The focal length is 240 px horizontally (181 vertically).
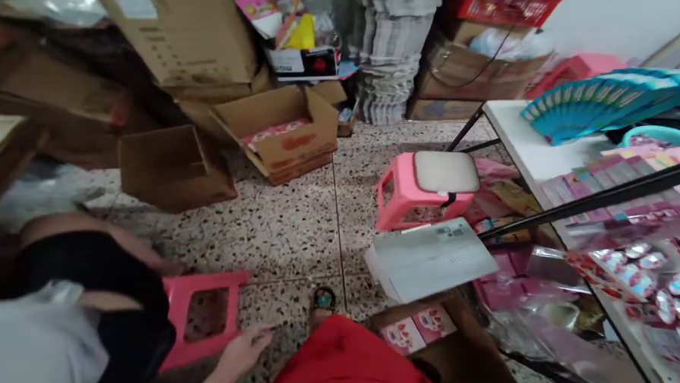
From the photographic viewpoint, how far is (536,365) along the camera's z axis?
758 millimetres

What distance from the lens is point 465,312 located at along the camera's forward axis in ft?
2.619

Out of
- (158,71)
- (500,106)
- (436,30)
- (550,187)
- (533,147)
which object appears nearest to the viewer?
(550,187)

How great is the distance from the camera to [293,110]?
4.012 feet

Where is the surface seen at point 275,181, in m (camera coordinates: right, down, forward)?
(-0.337, -0.067, 1.335)

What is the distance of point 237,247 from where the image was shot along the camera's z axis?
1198 mm

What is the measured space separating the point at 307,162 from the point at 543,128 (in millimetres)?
1003

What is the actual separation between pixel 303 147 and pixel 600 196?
1.038m

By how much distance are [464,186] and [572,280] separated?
750 millimetres

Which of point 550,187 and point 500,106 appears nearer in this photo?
point 550,187

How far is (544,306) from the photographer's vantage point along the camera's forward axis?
944mm

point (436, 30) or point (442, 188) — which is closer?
point (442, 188)

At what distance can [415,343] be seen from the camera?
88.4cm

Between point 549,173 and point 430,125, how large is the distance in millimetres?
997

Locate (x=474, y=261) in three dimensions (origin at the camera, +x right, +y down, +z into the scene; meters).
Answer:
(0.404, 0.278, 0.661)

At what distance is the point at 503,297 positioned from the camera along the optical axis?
0.877m

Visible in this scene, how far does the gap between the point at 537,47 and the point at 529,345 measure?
1.692m

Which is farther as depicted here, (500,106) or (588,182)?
(500,106)

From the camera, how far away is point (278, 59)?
107.3 cm

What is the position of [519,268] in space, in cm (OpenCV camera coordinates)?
(79.3, 44.8, 94.4)

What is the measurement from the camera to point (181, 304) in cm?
73.2

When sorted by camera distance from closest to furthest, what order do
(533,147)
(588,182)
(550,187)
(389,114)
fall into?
(588,182)
(550,187)
(533,147)
(389,114)

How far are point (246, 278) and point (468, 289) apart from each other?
1021mm
